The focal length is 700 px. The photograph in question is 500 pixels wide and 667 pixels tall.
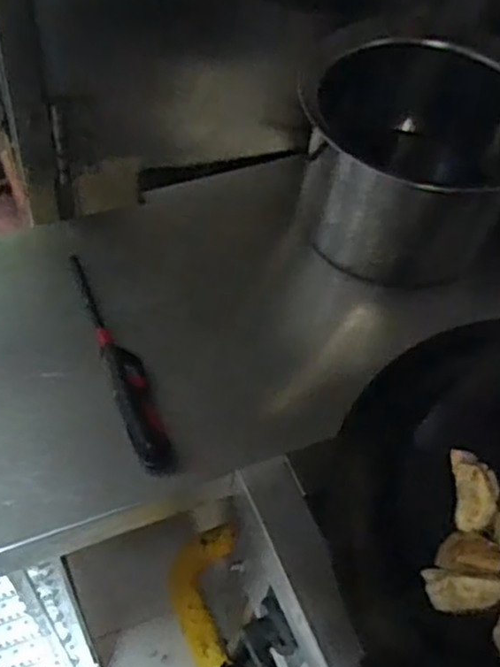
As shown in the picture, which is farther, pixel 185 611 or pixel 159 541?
pixel 159 541

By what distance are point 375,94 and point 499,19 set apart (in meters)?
0.18

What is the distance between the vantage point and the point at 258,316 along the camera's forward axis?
0.91 m

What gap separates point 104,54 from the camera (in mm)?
782

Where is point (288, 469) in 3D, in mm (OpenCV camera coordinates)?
(37, 129, 657)

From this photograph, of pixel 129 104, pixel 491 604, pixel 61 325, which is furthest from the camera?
pixel 129 104

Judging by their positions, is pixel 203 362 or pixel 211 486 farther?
pixel 203 362

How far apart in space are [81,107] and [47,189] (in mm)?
102

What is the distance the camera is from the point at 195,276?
2.794ft

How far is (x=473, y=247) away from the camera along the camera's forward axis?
86.2cm

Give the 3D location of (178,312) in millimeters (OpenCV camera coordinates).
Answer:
(-85, -23, 832)

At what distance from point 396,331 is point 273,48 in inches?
14.34

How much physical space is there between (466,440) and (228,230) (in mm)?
404

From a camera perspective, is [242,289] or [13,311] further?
[242,289]

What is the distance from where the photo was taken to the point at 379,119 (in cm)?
87.8

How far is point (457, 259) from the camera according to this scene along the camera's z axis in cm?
86.4

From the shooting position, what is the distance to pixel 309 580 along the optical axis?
0.61 m

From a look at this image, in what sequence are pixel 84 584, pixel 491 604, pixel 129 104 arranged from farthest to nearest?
pixel 84 584
pixel 129 104
pixel 491 604

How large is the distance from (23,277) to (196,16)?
0.34m

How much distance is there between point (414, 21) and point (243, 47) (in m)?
0.21

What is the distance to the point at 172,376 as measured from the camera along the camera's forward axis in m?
0.83

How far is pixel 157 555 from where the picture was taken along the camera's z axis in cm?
131.2

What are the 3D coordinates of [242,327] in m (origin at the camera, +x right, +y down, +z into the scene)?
(-0.010, -0.006, 0.895)
